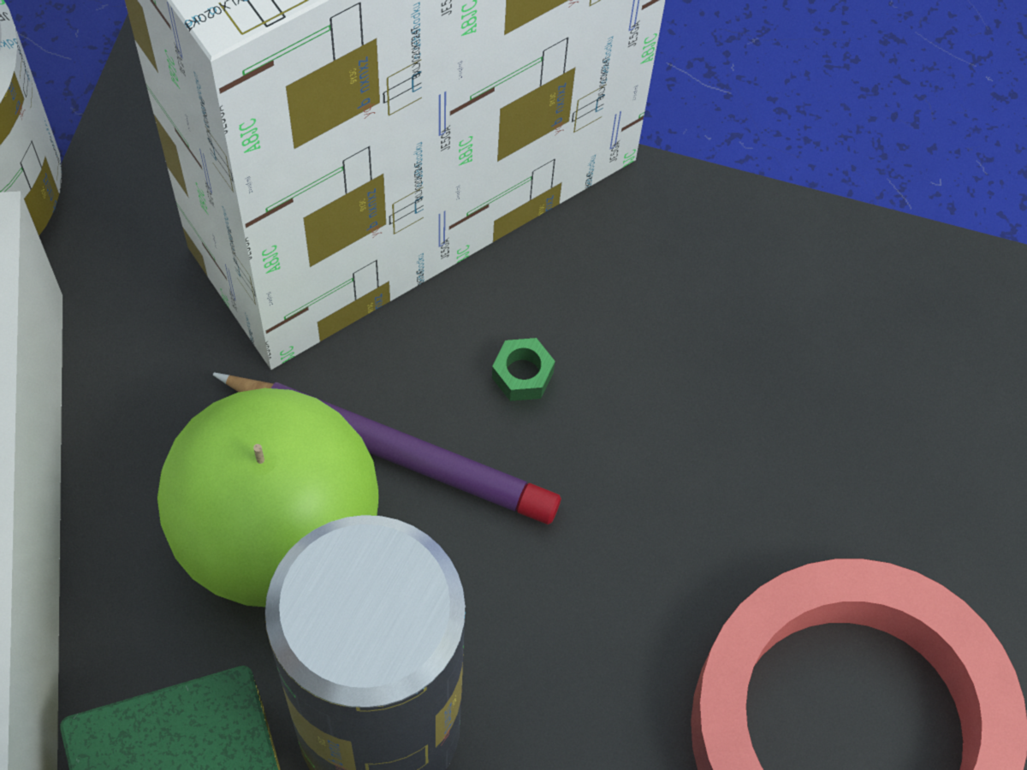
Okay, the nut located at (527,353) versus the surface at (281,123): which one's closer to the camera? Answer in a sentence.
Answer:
Checking the nut located at (527,353) against the surface at (281,123), the one with less depth is the surface at (281,123).
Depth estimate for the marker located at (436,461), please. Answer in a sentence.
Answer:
The range from the camera to the marker located at (436,461) is 645 millimetres.
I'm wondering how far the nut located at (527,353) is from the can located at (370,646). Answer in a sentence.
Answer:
Taking depth into account, the can located at (370,646) and the nut located at (527,353) are 200 millimetres apart.
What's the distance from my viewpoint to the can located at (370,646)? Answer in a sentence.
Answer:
The depth at the can located at (370,646) is 491 millimetres.
